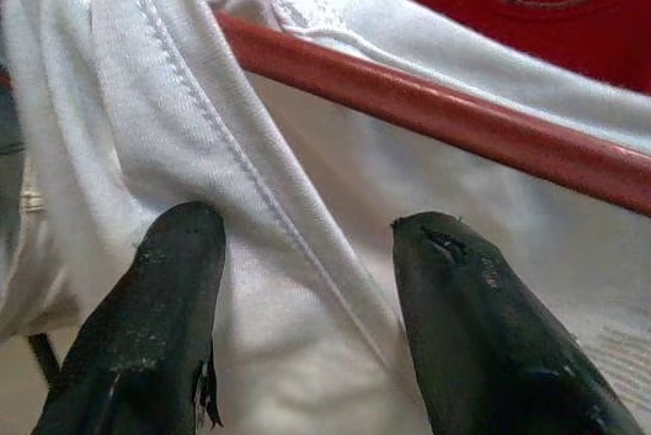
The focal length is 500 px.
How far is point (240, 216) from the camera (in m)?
0.10
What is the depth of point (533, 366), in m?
0.06
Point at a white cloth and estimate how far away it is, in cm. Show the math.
Position in the image: (145, 120)
Edges: (43, 193), (572, 193)
Apparent span = 572 - 43 = 529 px
Real span ~ 11.2 cm
Distance = focal length * real span / apparent span = 500 * 11.2 / 529 = 10.6 cm
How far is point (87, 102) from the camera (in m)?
0.11
